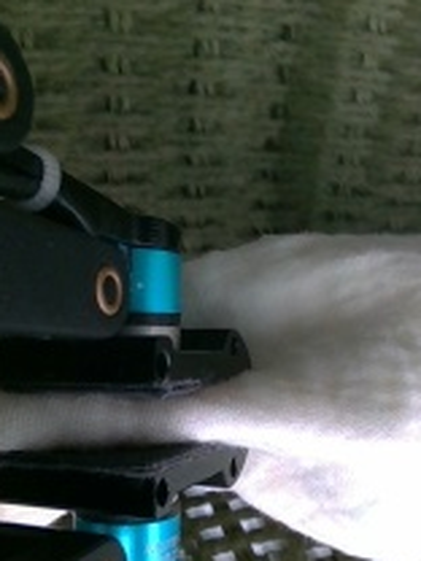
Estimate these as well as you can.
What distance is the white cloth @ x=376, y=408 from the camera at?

Approximately 9.7cm

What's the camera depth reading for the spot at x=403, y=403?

Approximately 9.8cm

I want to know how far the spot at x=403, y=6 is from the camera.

Approximately 18.6cm

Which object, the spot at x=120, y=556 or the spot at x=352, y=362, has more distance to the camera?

The spot at x=352, y=362

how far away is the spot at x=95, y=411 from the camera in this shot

Approximately 8.8cm

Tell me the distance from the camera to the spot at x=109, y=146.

Approximately 17.7cm

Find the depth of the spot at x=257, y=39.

Approximately 17.7cm

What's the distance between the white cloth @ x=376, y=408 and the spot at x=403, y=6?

Approximately 14.1cm

